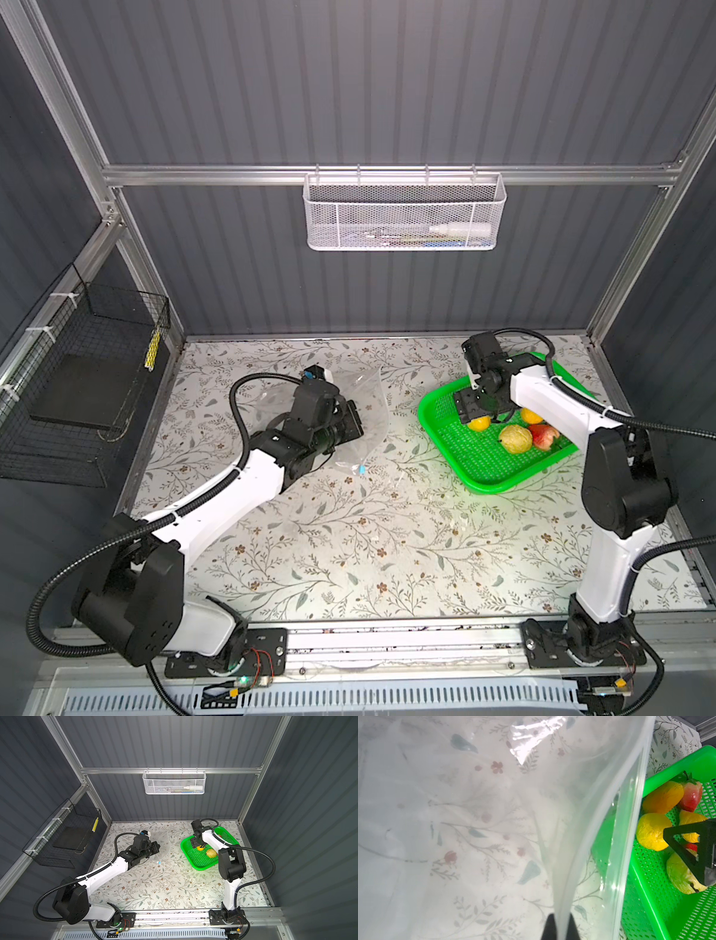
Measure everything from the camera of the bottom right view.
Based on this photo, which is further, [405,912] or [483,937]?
[483,937]

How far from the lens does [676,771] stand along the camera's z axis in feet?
1.06

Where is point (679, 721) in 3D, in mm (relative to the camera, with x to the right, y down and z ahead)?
(385, -266, 552)

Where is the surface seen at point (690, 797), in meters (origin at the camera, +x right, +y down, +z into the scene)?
(0.307, -0.057, 0.425)

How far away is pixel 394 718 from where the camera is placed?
0.24 metres

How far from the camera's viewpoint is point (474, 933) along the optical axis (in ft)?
0.81

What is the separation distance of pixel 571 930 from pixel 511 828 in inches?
7.96

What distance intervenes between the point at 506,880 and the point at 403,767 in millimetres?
151

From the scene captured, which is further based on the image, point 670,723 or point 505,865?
point 670,723

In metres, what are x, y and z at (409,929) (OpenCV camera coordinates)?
(-0.108, 0.079, 0.222)

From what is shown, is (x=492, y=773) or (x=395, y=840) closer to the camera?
(x=395, y=840)

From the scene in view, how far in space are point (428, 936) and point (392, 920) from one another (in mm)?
32

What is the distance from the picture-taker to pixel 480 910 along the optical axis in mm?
251

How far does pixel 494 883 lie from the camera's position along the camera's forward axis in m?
0.26

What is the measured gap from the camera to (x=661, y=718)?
1.671ft

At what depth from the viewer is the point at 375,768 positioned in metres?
0.22

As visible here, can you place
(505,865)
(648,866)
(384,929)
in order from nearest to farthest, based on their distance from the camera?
(384,929) → (505,865) → (648,866)

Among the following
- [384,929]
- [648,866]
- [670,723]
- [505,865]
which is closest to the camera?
[384,929]

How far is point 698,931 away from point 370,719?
0.50 meters

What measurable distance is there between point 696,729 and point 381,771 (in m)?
0.80

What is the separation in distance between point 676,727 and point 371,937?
67.7 centimetres

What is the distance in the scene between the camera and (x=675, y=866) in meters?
0.37

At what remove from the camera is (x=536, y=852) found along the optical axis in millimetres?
291
